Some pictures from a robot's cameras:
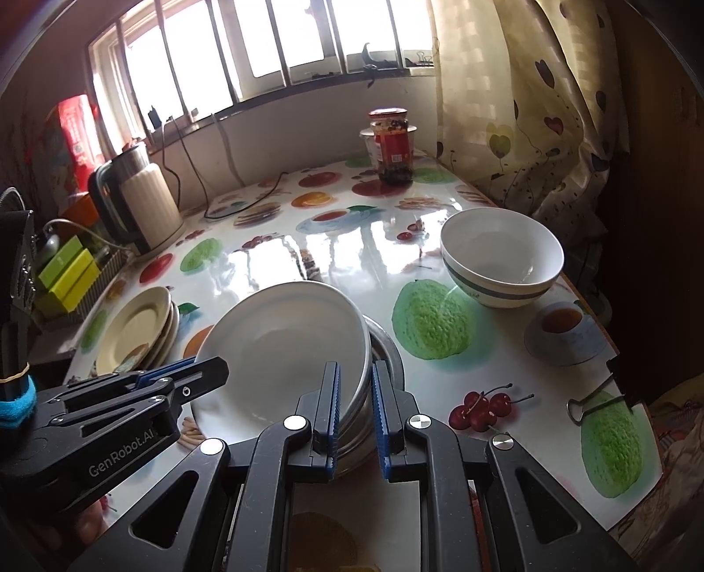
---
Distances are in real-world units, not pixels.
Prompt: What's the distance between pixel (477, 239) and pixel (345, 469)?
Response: 22.1 centimetres.

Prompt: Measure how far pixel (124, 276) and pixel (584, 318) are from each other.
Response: 76.5 centimetres.

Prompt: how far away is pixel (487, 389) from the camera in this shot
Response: 17.4 centimetres.

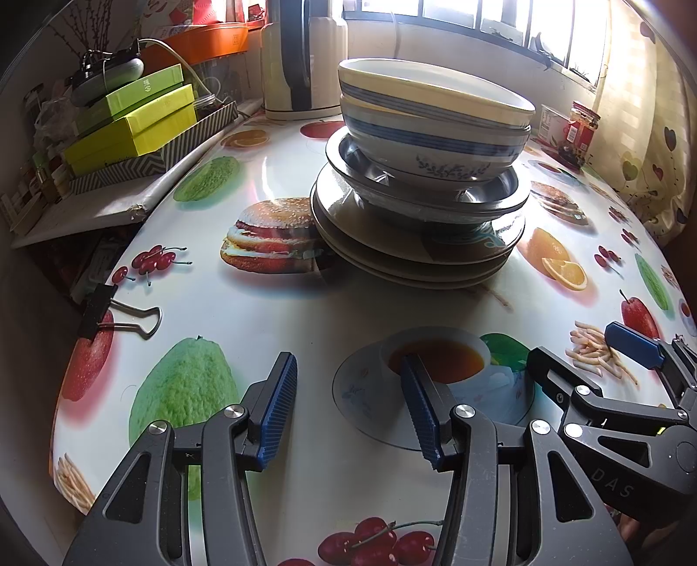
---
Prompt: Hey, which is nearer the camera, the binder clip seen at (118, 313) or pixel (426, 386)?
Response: Pixel (426, 386).

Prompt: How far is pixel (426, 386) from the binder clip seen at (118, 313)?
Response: 20.5 centimetres.

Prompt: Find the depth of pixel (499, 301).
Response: 15.1 centimetres.

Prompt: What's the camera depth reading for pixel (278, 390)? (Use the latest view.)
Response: 9.2 centimetres.

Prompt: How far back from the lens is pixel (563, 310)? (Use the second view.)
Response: 14.6 centimetres.

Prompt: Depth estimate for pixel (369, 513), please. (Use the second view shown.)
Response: 8.5 centimetres.

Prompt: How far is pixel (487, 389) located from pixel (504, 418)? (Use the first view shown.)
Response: 2.7 centimetres.

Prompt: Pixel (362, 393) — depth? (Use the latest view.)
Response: 12.1 centimetres.

